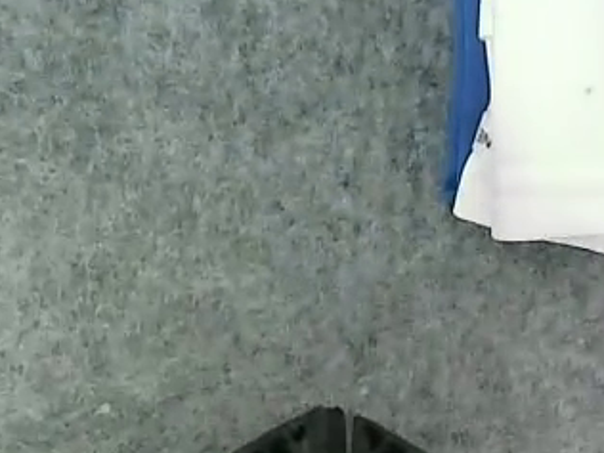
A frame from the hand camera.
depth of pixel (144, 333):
0.236 meters
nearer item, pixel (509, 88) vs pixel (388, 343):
pixel (509, 88)
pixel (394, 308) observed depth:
0.244 meters
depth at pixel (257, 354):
0.240 meters
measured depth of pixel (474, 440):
0.248 meters
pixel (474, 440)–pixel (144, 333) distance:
0.100 meters
